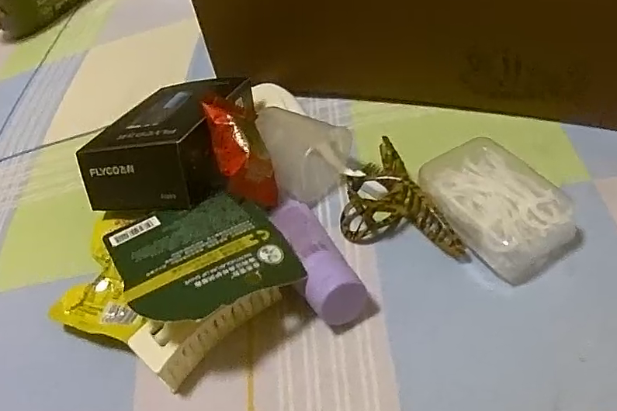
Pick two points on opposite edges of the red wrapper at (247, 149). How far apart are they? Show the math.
Real size ~ 3.1 cm
Endpoints: (216, 160), (264, 144)
Apparent size = sqrt((264 - 216)**2 + (160 - 144)**2) = 51 px
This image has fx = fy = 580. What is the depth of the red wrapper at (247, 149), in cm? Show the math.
Distance = focal length * real size / apparent size = 580 * 3.1 / 51 = 35.3 cm
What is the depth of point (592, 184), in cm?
35.8
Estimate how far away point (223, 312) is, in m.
0.295
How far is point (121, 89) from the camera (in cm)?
48.8
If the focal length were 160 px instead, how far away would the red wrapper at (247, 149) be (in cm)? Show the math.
Distance = focal length * real size / apparent size = 160 * 3.1 / 51 = 9.7 cm
